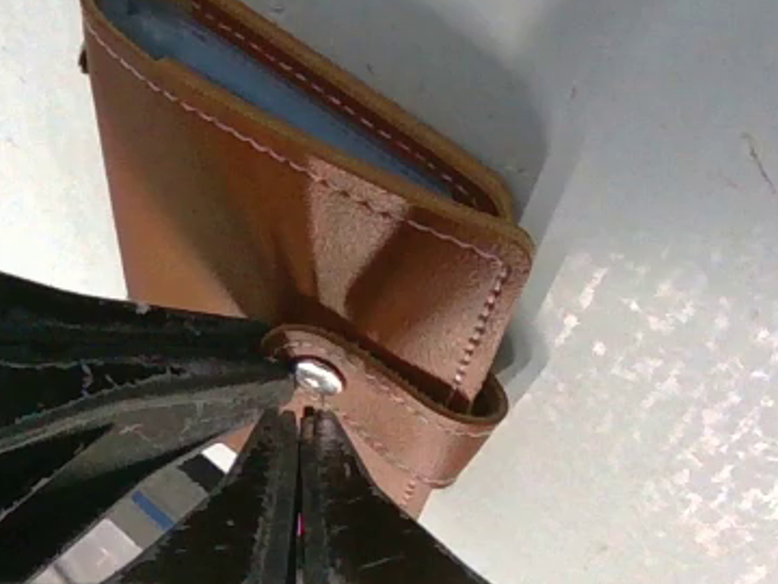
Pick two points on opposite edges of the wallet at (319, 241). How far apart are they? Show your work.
True span: about 7.6 cm
Edges: (85, 60), (490, 373)
Apparent span = sqrt((490 - 85)^2 + (373 - 60)^2) = 512 px
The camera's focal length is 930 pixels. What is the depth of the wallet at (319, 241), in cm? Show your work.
Depth = focal length * true span / apparent span = 930 * 7.6 / 512 = 13.8 cm
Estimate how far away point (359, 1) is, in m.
0.120
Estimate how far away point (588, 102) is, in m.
0.107
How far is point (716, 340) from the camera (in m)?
0.117
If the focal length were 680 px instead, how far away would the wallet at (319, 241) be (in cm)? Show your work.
Depth = focal length * true span / apparent span = 680 * 7.6 / 512 = 10.1 cm
